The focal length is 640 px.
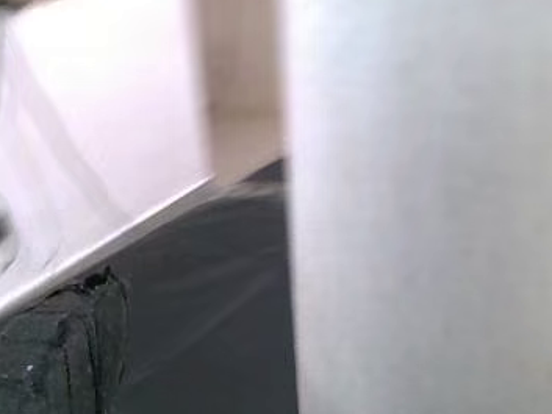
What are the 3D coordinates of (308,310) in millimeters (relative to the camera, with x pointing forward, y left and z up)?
(67, -3, -11)

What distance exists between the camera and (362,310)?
62mm

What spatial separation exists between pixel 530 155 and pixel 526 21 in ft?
0.035

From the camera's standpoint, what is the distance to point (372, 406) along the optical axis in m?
0.064

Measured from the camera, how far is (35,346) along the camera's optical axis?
7.8 centimetres

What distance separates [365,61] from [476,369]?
30 millimetres

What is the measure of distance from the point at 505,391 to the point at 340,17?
38mm

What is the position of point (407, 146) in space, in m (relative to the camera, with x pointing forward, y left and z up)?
(0.055, -0.011, 0.005)

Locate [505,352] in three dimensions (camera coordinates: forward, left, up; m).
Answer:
(0.059, -0.021, -0.013)

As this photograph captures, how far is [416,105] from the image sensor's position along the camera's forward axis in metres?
0.054

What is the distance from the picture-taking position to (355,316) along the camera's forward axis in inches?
2.44

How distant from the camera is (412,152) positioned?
5.5 cm

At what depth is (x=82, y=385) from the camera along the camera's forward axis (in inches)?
3.28

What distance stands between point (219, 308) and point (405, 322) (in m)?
0.402

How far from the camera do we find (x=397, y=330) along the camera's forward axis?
60mm

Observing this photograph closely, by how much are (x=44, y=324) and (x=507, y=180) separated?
61 mm

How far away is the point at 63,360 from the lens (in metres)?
0.077
